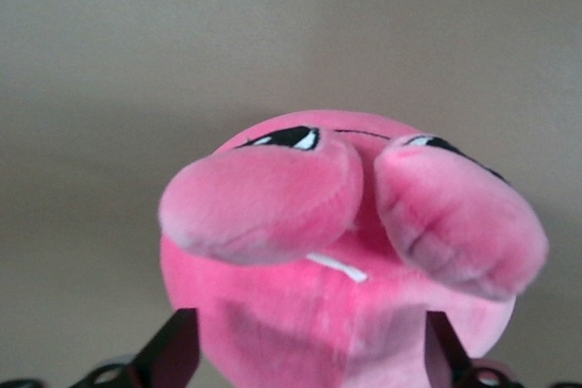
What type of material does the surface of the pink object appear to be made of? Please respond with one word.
Plush
what sideways move puts the gripper in line with the toy at (351, 203), in mm?
13 millimetres right
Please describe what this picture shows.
The picture shows a round pink plush toy with two protruding rounded limbs and black-and-white eyes, set against a plain greyish-beige background, with dark gripper parts visible at the lower edge.
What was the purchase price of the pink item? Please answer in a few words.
Cannot be determined from the photo.
